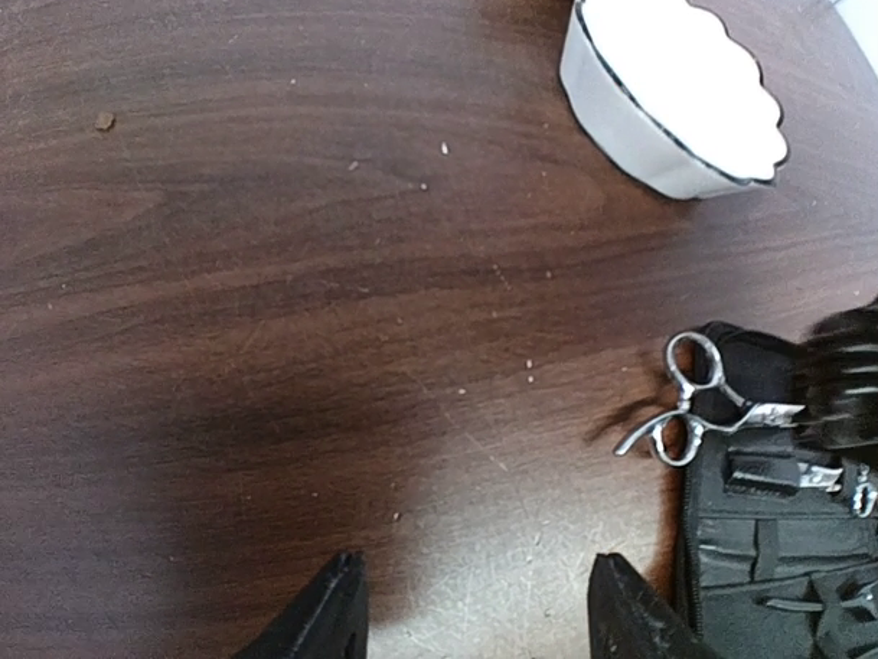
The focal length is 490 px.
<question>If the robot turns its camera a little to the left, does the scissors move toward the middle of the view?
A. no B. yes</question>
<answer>A</answer>
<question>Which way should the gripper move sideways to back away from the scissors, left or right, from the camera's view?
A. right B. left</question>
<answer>B</answer>
